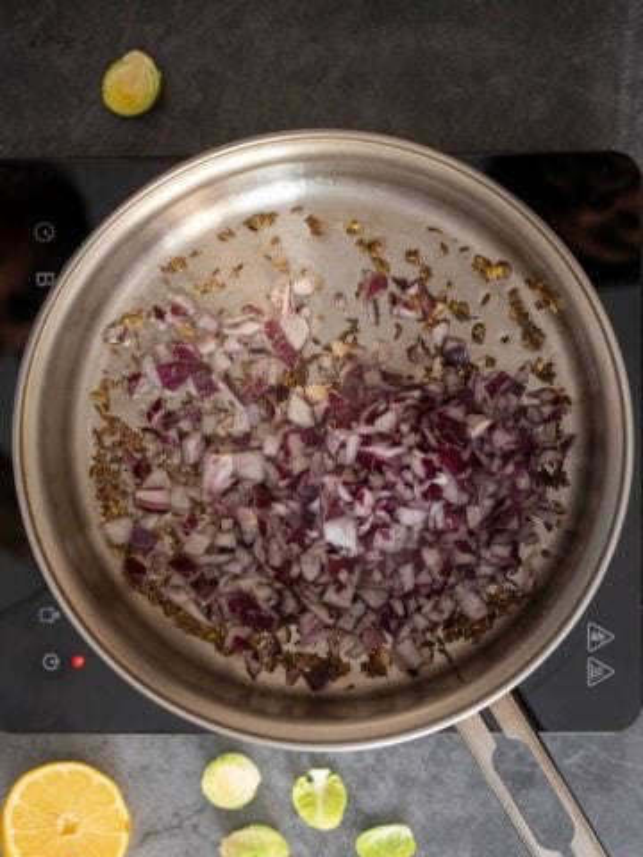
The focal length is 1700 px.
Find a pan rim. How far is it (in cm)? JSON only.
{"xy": [559, 257], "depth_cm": 80.9}
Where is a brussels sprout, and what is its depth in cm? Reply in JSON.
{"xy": [131, 84], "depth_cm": 85.5}
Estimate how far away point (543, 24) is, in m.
0.862
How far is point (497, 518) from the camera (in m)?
0.829
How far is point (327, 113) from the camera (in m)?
0.866
